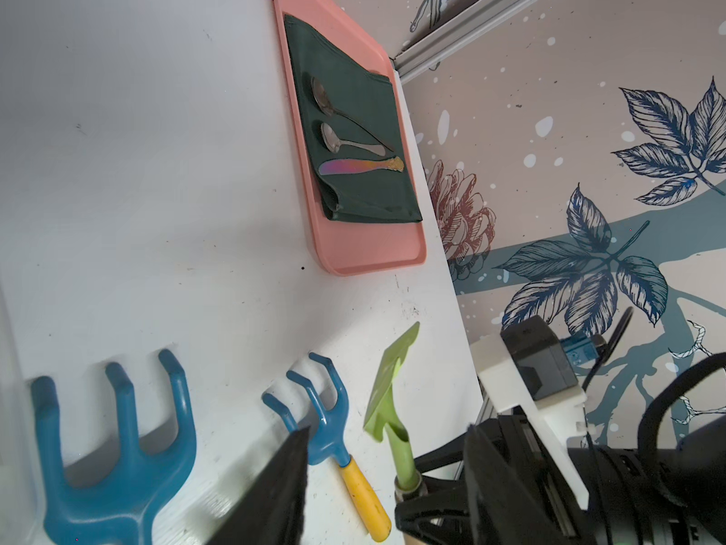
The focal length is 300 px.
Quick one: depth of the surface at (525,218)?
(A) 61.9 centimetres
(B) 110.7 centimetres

A

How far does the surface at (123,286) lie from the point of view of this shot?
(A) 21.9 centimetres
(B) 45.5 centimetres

A

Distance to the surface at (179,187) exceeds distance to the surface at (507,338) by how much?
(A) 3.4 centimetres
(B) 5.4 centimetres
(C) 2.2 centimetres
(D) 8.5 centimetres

D

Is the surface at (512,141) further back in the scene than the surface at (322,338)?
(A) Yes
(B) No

A

